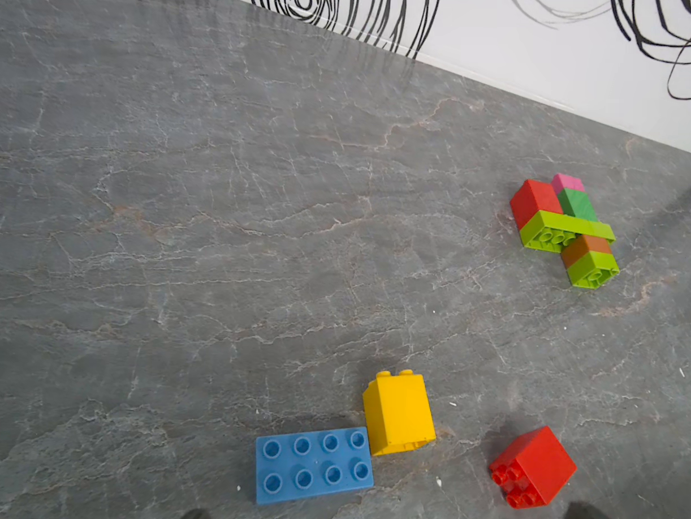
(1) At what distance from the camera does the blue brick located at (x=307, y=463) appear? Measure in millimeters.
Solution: 208
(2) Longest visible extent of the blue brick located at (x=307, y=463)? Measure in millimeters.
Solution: 63
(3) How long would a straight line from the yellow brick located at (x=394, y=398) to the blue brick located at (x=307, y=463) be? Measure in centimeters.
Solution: 6.1
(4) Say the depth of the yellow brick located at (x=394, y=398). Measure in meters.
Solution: 0.232
